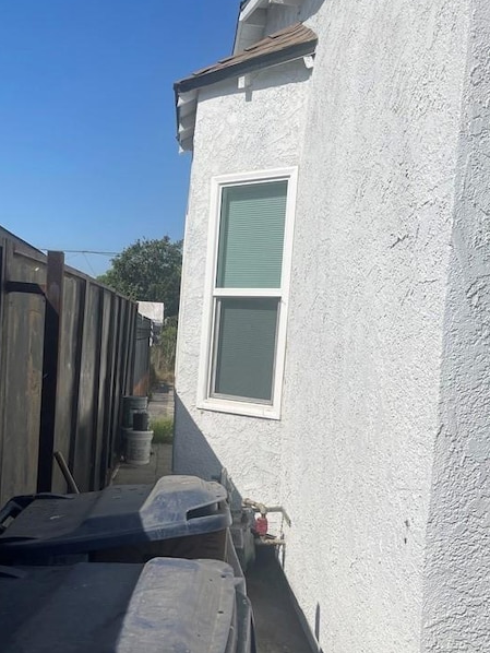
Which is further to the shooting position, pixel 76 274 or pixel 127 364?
pixel 127 364

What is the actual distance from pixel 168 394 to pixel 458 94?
17.4 metres

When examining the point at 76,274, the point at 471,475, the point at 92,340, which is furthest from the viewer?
the point at 92,340

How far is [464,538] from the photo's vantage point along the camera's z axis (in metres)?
2.33

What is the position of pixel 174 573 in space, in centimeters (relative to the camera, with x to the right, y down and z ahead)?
(-26, 90, 211)

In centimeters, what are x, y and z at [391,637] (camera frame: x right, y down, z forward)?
(63, 133, 254)

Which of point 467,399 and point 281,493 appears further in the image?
point 281,493

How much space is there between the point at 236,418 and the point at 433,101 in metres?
3.31

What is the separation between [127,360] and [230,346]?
468 centimetres

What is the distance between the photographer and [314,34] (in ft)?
15.8

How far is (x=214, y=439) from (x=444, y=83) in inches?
144

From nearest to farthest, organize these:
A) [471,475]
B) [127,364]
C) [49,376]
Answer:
[471,475]
[49,376]
[127,364]

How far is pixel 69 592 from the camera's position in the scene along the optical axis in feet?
6.40

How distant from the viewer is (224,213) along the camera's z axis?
547 centimetres

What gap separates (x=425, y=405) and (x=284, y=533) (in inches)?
113

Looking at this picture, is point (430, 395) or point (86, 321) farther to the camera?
point (86, 321)

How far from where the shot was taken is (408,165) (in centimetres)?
276

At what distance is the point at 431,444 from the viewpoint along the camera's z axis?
2342mm

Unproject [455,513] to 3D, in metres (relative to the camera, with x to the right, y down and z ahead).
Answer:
(0.81, 0.73, 2.33)

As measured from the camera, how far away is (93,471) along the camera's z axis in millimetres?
6508

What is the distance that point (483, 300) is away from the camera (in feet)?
7.76

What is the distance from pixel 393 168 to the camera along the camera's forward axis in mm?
2936

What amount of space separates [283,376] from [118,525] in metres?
2.69
